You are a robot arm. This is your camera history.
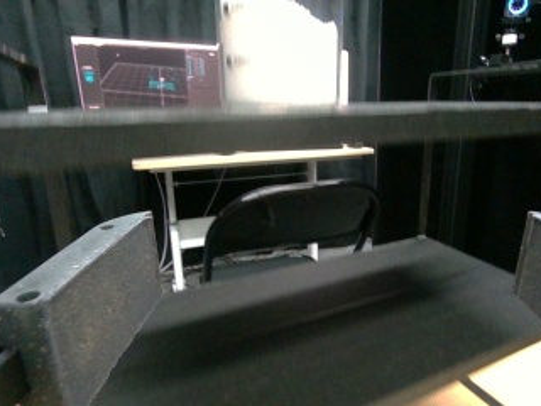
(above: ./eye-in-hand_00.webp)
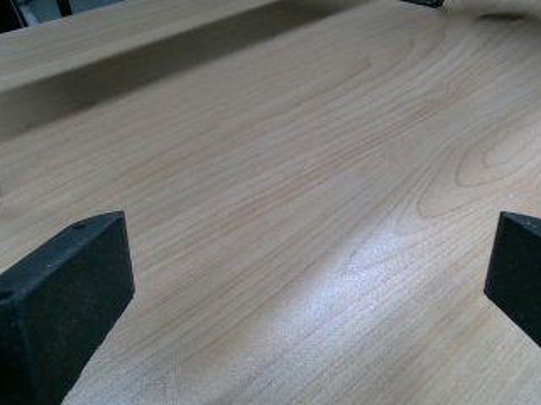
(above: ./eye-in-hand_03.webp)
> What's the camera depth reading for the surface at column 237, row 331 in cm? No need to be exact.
Its depth is about 15 centimeters.
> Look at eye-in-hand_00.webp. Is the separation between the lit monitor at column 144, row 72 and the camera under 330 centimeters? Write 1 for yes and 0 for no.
1
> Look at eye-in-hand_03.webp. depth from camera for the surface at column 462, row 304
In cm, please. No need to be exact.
Maybe 15 centimeters.
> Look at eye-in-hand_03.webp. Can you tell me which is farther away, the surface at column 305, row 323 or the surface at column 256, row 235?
The more distant is the surface at column 256, row 235.
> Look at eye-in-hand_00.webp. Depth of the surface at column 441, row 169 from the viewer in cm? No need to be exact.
About 146 centimeters.
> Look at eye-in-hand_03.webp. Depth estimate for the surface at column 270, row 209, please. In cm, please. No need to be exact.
The depth is 19 centimeters.
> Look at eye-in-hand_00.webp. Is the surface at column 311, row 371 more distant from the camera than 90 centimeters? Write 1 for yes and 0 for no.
0
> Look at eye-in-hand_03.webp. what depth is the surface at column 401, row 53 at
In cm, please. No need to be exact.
It's roughly 32 centimeters from the lens.
